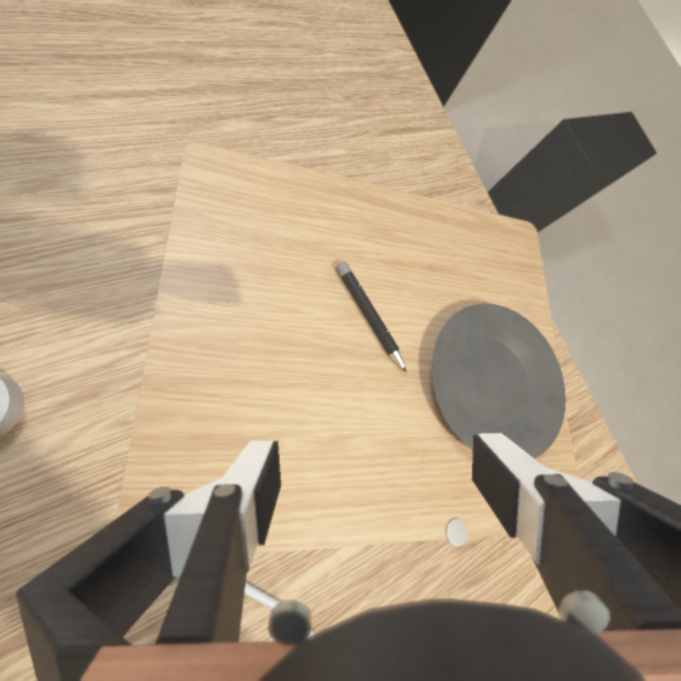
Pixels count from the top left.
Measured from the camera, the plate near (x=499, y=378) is 39 cm away.
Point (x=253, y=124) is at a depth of 39 cm.
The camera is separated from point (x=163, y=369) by 29 cm.
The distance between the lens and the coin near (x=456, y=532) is 33 cm.
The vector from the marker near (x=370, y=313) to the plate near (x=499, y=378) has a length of 18 cm.
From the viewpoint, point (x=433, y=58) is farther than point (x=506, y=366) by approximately 113 cm.
